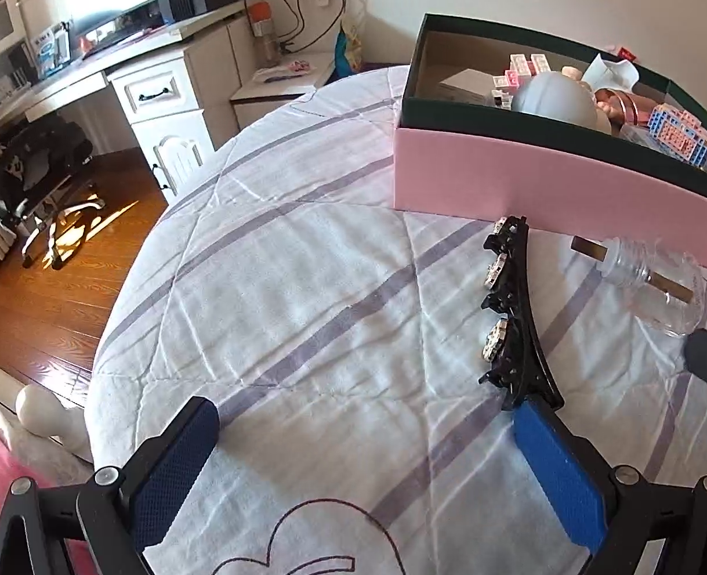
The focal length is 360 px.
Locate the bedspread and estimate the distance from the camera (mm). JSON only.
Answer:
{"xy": [314, 274], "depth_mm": 147}

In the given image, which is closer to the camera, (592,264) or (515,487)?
(515,487)

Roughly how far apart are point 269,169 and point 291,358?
0.12 m

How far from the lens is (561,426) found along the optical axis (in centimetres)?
8.3

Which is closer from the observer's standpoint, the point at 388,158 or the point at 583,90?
the point at 583,90

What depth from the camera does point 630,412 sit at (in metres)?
0.10

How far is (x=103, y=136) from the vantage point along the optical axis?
157.7 cm

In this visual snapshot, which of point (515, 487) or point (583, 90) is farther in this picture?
point (583, 90)

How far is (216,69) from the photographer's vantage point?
0.86 m

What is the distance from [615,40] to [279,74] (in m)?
1.26

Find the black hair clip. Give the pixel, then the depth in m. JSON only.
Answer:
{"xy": [517, 320], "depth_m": 0.118}

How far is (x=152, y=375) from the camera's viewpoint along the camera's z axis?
0.401 ft

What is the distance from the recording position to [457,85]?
0.21 meters

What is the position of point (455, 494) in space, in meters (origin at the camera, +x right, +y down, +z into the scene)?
(0.031, 0.063, 0.092)

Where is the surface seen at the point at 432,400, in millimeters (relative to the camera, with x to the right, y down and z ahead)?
(26, 37, 112)

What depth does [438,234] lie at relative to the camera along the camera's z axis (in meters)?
0.16

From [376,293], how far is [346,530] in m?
0.09

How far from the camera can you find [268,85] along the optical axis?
983 mm

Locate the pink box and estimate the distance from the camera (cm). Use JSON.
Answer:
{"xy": [575, 192], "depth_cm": 13.7}

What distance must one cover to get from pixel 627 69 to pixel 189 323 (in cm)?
40.2
